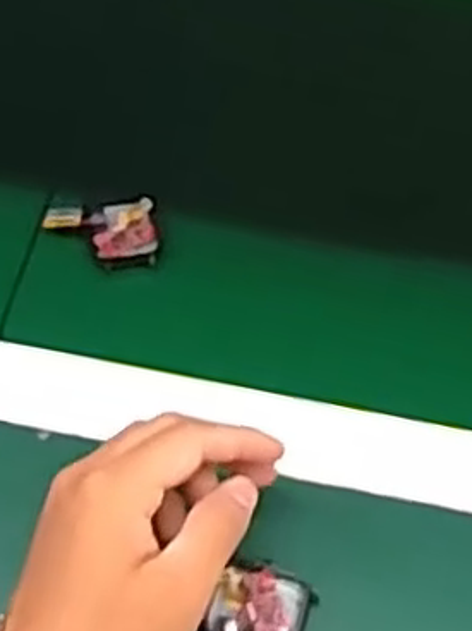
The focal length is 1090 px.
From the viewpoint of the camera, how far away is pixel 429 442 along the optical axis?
504 mm

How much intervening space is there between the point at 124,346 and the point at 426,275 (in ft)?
0.503

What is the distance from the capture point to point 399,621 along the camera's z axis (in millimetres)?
457

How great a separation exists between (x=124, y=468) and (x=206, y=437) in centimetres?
3.7

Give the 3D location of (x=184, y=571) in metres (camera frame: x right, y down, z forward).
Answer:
(-0.019, 0.092, 0.389)

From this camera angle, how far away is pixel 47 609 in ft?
1.259

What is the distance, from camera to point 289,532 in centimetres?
46.6

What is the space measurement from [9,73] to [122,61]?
0.154 metres

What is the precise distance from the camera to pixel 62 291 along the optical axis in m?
0.554

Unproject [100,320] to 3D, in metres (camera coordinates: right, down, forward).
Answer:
(-0.068, 0.003, 0.553)

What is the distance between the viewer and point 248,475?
43.9 cm

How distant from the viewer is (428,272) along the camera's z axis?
1.788 ft

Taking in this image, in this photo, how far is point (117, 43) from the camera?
1.191 metres

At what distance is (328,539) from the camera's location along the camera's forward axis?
46.7 centimetres

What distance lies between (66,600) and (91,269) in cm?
21.8

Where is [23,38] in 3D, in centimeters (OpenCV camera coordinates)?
(-23.5, -30.1, 127.5)
